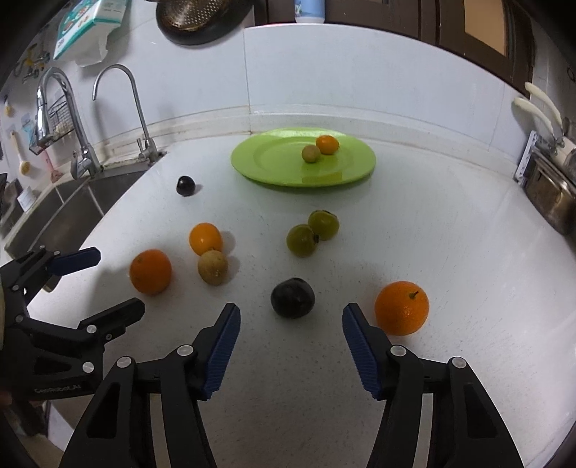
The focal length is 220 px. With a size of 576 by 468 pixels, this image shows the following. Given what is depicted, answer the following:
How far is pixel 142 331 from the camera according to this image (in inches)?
5.80

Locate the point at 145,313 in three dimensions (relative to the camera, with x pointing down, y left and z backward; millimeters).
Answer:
(58, 127, -159)

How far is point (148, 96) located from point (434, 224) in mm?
649

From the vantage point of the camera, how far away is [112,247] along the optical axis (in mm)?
215

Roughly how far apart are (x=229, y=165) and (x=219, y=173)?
0.087 feet

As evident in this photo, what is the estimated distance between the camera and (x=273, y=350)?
0.143 m

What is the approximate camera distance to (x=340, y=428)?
0.103 m

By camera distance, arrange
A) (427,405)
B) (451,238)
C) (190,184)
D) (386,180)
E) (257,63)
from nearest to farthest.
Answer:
(427,405), (451,238), (190,184), (386,180), (257,63)

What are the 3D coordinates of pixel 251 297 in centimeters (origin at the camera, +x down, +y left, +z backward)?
(4.0, 3.1, -17.2)

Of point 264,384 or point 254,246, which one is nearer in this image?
point 264,384

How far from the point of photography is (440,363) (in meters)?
0.064

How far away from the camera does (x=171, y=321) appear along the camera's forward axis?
0.510 feet

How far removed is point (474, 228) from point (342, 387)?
262mm

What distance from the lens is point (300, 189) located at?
27.2 centimetres

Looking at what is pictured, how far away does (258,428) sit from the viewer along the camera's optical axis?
0.343 feet

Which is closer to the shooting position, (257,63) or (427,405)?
(427,405)

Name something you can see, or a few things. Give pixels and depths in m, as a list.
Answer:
- faucet (140,111): 0.321 m
- dark plum (292,297): 0.145 m

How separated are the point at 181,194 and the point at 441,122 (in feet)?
1.721
